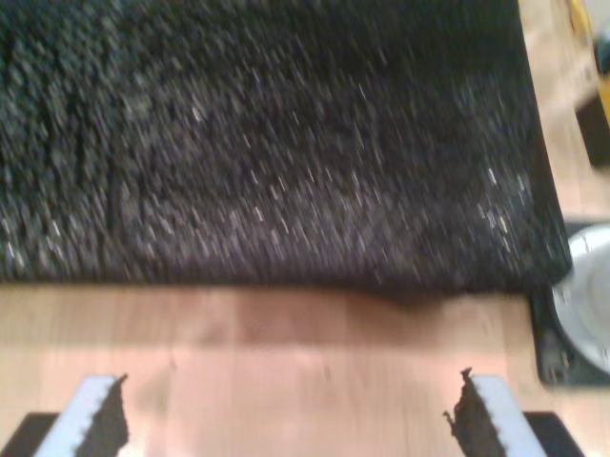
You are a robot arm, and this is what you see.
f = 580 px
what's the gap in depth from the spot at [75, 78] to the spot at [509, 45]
64 mm.
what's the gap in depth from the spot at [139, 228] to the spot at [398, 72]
60 mm.
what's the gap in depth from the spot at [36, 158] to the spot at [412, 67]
57 mm.
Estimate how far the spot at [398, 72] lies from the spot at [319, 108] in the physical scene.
67 mm.
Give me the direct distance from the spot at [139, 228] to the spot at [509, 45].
308 mm.
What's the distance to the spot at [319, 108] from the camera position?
398 mm.
